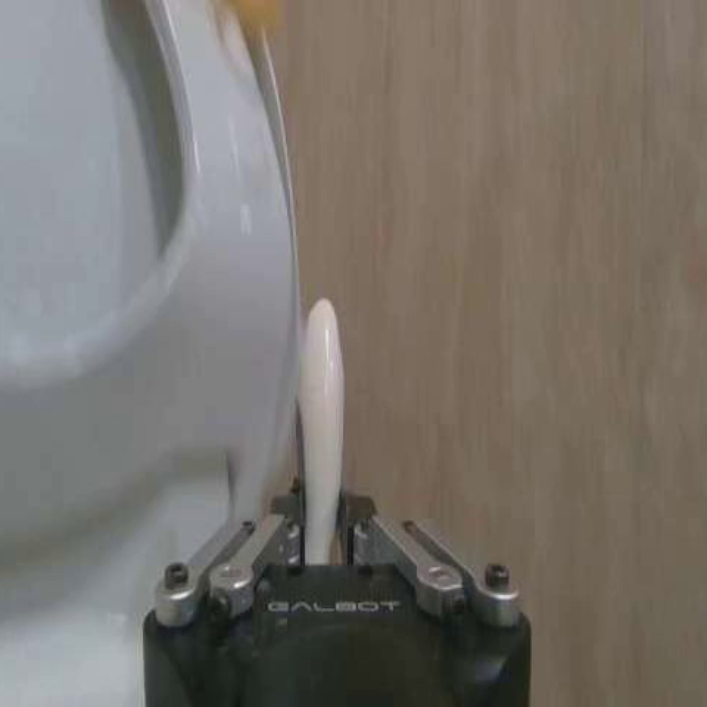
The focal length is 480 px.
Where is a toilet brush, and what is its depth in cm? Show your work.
Position in the image: (320, 427)
Edges: (301, 432), (343, 432)
Size in pixels = 343 - 301 = 42 px
Actual size: about 1.9 cm
Depth = focal length * actual size / size in pixels = 480 * 1.9 / 42 = 21.7 cm
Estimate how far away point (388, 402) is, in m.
0.593
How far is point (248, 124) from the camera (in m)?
0.335
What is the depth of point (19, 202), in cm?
27.3
